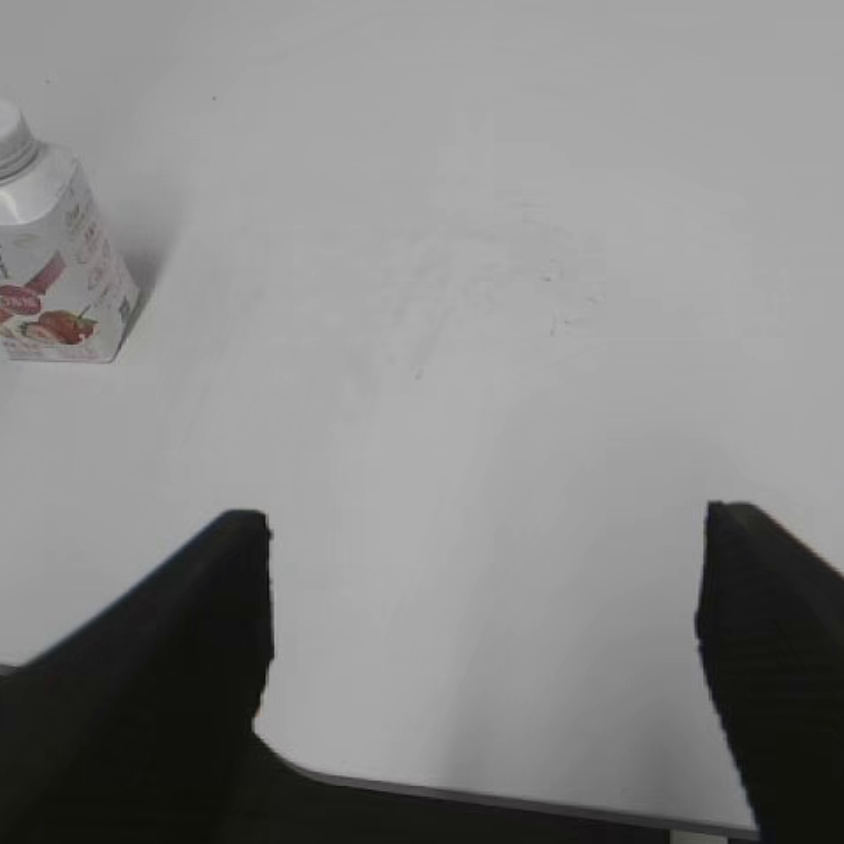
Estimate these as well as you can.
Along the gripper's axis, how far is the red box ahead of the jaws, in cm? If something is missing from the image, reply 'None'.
None
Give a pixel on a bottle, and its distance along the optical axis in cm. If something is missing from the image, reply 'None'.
43,255, 38.6 cm
